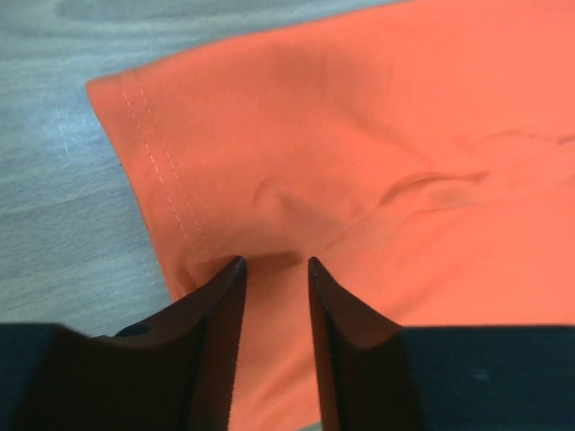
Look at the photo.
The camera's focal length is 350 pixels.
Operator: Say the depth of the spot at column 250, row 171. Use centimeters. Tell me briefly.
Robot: Close to 14 centimetres.
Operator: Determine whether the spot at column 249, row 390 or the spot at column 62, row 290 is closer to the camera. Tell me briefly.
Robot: The spot at column 62, row 290, by the look of it.
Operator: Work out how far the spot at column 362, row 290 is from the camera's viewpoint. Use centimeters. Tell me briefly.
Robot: Maybe 17 centimetres.
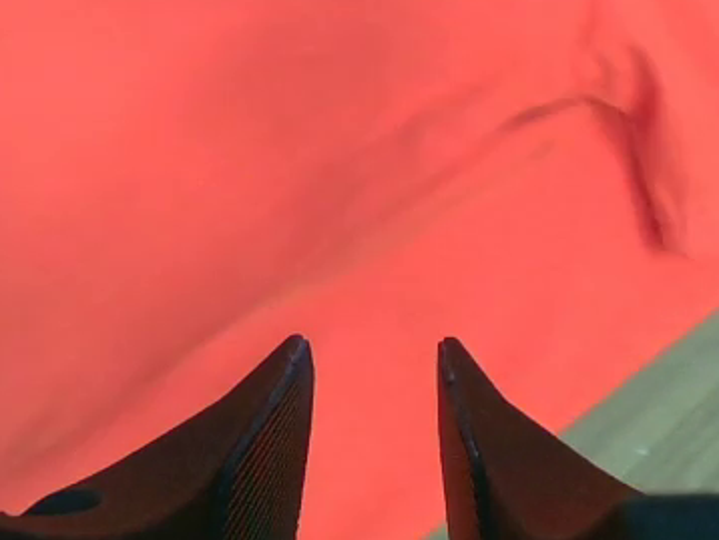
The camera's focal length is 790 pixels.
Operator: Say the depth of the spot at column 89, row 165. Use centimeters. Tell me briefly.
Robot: Close to 20 centimetres.
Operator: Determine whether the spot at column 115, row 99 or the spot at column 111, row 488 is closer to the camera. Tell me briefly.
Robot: The spot at column 111, row 488, by the look of it.
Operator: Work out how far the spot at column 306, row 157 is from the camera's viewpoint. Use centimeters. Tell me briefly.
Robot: Maybe 21 centimetres.
